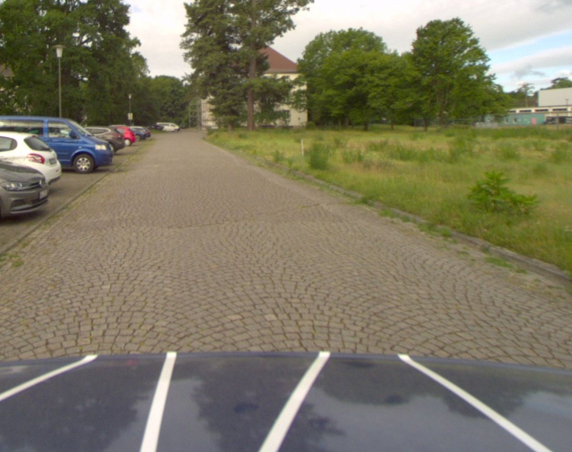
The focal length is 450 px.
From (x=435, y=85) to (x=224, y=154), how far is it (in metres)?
32.2

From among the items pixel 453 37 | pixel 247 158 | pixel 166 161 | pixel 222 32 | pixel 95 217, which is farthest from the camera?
pixel 222 32

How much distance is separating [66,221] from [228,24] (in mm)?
48247

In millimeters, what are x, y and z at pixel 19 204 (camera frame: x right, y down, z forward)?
(-4212, -231, 6551)

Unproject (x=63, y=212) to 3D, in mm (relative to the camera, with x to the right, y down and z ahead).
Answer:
(-4454, -162, 8533)

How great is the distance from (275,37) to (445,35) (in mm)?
17920

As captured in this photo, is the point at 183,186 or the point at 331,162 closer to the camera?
the point at 183,186

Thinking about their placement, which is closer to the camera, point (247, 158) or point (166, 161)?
point (166, 161)

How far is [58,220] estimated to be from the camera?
8.01 metres

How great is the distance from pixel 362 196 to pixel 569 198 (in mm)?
3611

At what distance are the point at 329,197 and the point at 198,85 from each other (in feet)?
167

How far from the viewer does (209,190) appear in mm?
10784

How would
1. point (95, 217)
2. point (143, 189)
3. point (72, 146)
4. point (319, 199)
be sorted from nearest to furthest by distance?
point (95, 217), point (319, 199), point (143, 189), point (72, 146)

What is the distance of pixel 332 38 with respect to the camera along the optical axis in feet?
256

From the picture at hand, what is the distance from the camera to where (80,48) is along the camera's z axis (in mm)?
52942

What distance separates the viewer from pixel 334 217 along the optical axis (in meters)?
8.47

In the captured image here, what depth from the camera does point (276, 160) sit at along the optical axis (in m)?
17.6

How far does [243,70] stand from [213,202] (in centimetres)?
5209

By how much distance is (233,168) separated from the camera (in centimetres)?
1650

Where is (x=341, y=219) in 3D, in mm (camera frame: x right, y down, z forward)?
(857, -131, 8358)

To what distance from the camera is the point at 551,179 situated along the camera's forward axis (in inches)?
522

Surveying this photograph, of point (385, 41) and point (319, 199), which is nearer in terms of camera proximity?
point (319, 199)

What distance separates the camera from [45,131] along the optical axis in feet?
44.5
